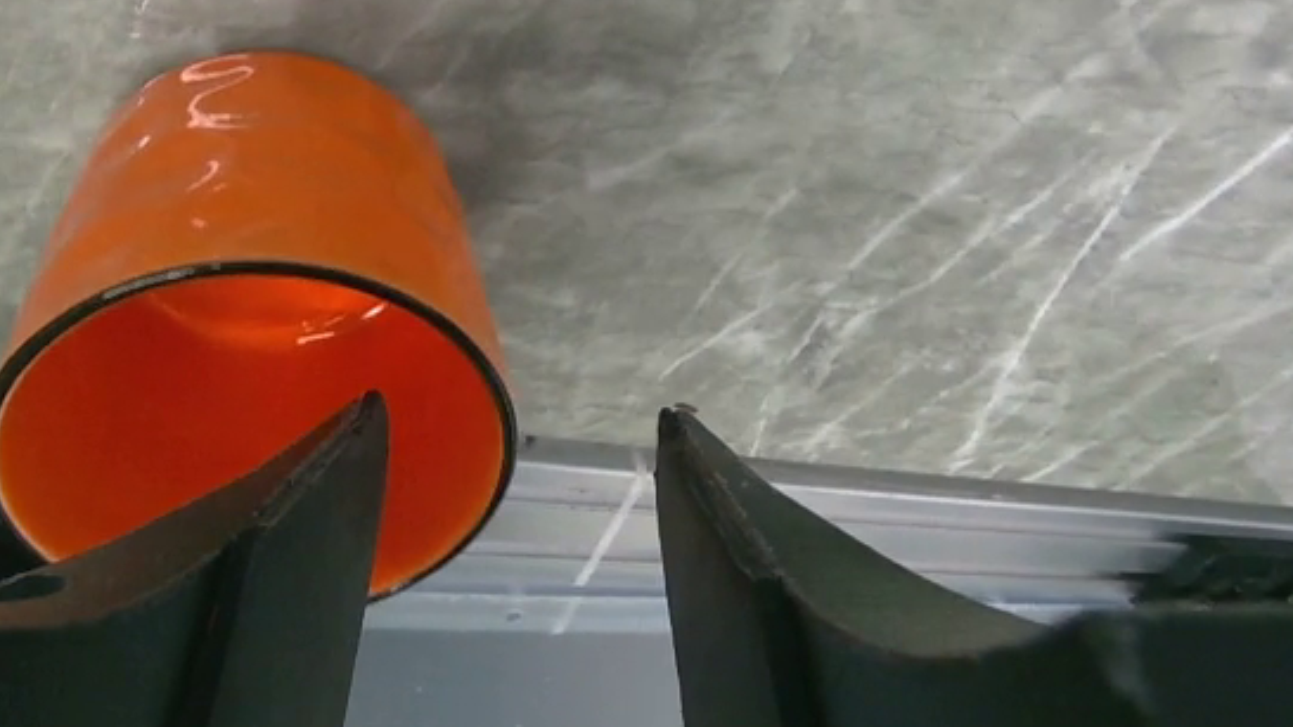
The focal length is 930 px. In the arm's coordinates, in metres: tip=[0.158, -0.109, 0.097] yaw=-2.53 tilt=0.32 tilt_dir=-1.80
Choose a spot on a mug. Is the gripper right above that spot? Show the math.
Mug: pixel (273, 226)
Going straight down, the gripper lands at: (507, 377)
Offset right in the image ≈ -0.034 m
Offset up in the image ≈ 0.030 m
Image right, in the arm's axes = (cos(yaw), sin(yaw)) = (cos(-2.53), sin(-2.53)) = (-0.819, -0.574)
Image up, in the arm's axes = (-sin(yaw), cos(yaw)) = (0.574, -0.819)
Move = offset right × image right + offset up × image up = -0.034 × (-0.819, -0.574) + 0.030 × (0.574, -0.819) = (0.045, -0.005) m
Target = tip + move = (0.158, -0.109) + (0.045, -0.005) = (0.203, -0.114) m
Length of the move = √(0.045² + (-0.005)²) = 0.045 m
Lined up (within 0.02 m)? 0.045 ≥ 0.02, so no
